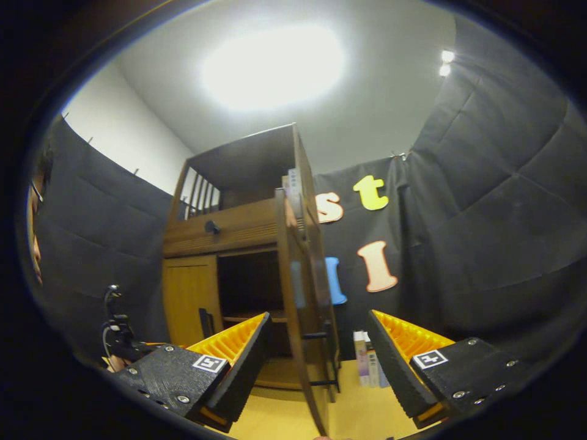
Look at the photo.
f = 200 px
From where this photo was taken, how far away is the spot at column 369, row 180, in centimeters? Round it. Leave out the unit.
119
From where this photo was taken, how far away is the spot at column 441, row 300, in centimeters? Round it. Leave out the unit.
62
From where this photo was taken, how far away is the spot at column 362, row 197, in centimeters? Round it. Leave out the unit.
114
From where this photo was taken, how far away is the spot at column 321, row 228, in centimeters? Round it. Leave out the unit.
114
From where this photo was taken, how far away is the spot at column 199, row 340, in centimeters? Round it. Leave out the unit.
45
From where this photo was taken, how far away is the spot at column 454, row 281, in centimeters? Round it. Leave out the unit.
56
